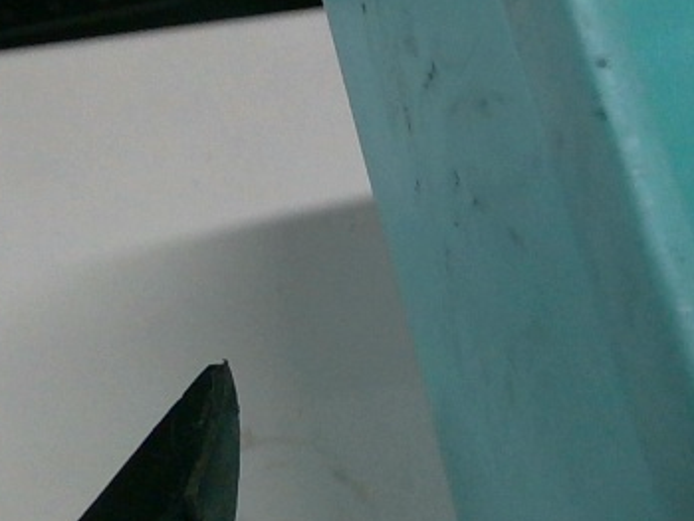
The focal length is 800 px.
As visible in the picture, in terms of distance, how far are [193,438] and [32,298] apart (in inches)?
8.99

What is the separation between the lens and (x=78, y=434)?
0.27 m

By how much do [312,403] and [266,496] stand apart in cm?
3.3

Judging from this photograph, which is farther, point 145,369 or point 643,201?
point 145,369

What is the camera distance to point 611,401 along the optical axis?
0.06m

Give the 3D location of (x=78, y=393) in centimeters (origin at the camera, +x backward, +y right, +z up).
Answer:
(-27.6, -9.2, -4.6)

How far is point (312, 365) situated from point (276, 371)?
0.49 inches

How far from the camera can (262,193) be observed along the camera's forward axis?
1.039ft

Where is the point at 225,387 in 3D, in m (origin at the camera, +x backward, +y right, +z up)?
(-0.097, -0.015, -0.015)

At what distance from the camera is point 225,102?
0.36 meters

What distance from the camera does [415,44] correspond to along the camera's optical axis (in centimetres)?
8.8

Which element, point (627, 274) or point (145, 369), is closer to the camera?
point (627, 274)

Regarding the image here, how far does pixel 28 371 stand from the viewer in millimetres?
279

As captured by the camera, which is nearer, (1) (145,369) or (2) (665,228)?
(2) (665,228)

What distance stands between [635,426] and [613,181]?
20 millimetres

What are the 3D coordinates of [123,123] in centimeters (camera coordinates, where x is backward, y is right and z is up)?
(-35.1, -9.9, 6.1)

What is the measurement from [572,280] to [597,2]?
22 mm

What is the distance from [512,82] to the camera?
6.3cm

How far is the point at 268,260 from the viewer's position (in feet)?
0.98

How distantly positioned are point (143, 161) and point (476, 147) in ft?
0.91

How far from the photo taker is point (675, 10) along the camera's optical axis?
0.540 ft
